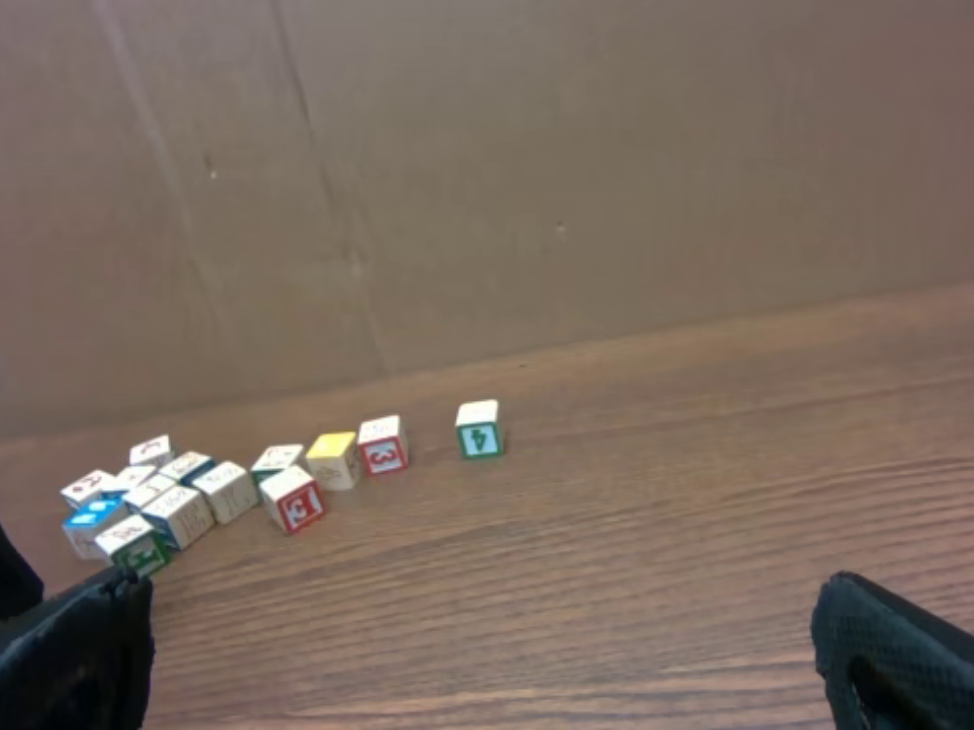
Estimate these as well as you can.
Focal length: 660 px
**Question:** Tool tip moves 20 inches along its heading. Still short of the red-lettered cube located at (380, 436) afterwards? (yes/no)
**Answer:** no

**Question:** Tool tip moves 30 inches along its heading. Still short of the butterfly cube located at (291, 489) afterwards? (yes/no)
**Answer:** no

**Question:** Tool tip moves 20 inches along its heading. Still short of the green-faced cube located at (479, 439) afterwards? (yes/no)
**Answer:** no

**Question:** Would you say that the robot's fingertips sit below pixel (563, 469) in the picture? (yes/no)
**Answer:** yes

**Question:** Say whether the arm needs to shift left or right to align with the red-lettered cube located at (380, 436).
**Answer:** left

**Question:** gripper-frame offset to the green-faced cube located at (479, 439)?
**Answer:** left by 0.017 metres / down by 0.178 metres / forward by 0.340 metres

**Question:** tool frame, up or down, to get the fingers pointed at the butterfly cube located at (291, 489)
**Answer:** down

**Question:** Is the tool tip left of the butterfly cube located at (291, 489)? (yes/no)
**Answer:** no

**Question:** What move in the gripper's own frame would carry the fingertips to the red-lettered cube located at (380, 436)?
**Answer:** left by 0.089 metres / down by 0.178 metres / forward by 0.342 metres

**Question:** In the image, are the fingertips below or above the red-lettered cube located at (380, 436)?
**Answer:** below

